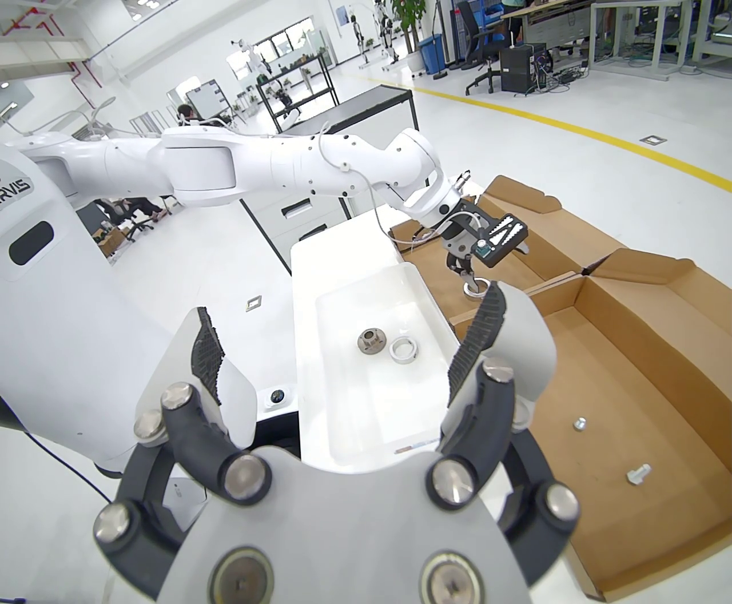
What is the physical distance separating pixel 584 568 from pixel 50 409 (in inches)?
24.43

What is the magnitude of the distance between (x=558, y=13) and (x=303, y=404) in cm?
469.1

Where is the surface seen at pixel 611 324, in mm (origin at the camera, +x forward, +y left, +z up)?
(369, -373, -45)

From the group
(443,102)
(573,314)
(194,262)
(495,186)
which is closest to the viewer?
(573,314)

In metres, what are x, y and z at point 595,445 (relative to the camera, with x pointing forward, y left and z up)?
(0.305, -0.294, -0.183)

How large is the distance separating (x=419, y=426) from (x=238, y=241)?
9.283 feet

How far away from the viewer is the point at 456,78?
13.461 feet

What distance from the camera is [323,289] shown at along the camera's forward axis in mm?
703

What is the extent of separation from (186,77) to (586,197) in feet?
21.993

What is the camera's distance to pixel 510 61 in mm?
2857

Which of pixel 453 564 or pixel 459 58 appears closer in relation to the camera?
pixel 453 564

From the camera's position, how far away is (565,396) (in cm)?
35.3

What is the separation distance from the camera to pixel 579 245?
45.8 centimetres

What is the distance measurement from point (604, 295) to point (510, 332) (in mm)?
429

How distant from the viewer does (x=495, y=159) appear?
2.168 m

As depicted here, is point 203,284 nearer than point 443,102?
Yes

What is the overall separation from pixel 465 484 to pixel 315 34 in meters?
7.007

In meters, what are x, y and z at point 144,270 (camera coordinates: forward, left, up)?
(3.373, 2.551, 0.278)

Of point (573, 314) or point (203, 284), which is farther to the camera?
point (203, 284)

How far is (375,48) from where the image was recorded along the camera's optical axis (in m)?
5.311

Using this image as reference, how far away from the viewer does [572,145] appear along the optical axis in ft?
6.287

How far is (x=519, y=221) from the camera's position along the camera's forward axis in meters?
0.337

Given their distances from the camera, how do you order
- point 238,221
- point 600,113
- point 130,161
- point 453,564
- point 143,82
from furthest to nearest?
point 143,82 → point 238,221 → point 600,113 → point 130,161 → point 453,564
